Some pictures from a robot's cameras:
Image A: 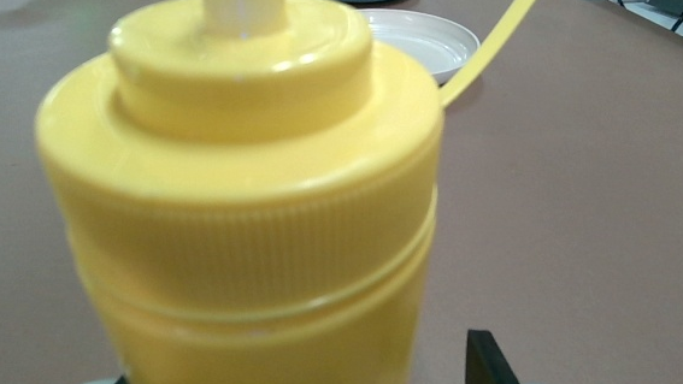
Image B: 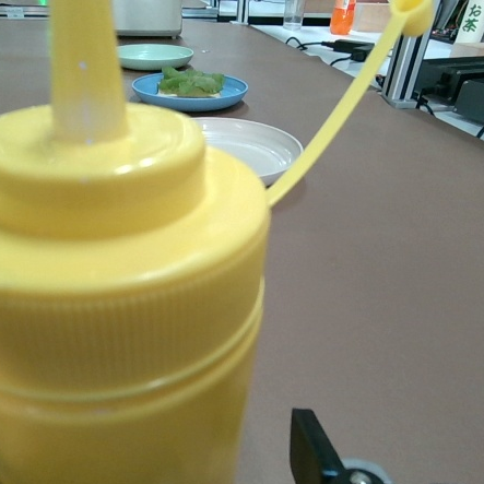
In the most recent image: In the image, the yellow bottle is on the left.
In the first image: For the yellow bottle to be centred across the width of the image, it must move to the right.
